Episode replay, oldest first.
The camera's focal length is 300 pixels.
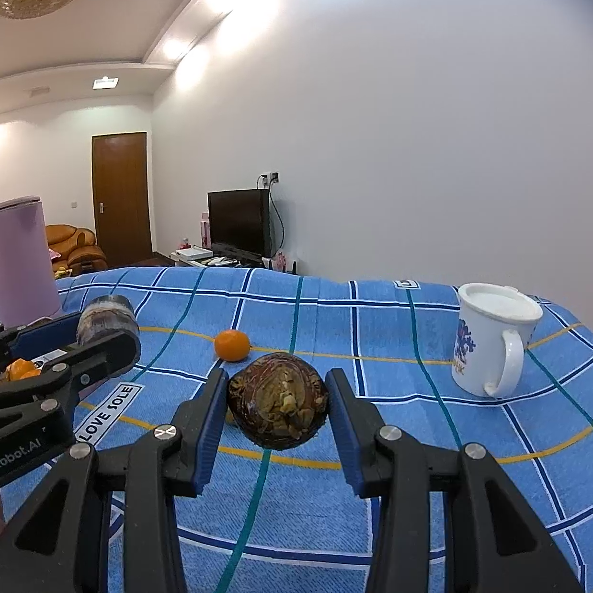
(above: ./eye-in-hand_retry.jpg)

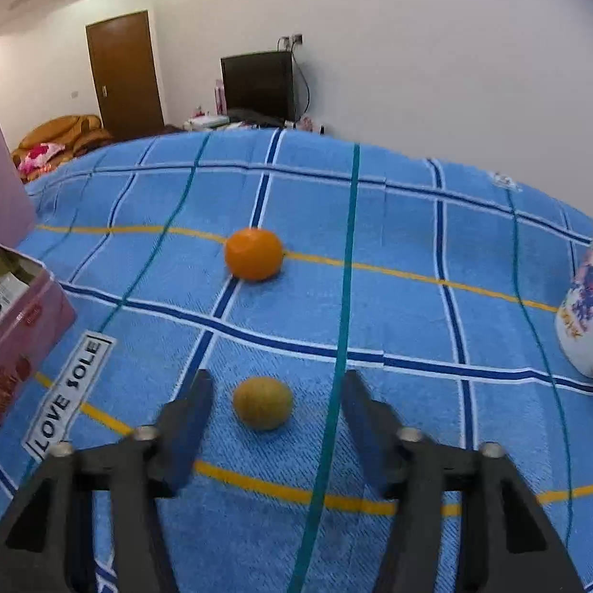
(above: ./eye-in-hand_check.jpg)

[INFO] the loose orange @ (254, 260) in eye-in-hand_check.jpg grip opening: 0.042 meters
